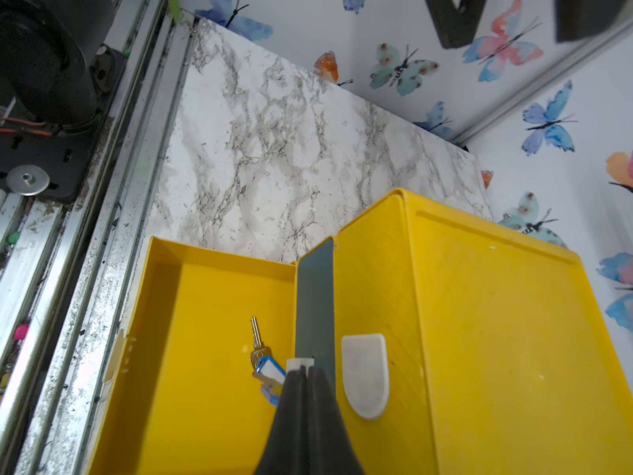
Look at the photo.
A string stretched from the spot at <103, 89> to the spot at <36, 452> would measure 33.5 cm.
The spot at <328, 255> lies at roughly 21.4 cm from the camera.
From the lens, the spot at <222, 350> is about 27.8 cm away.
The distance between the lens and the spot at <417, 165> is 58.0 cm.
The spot at <222, 65> lies at roughly 40.9 cm from the camera.
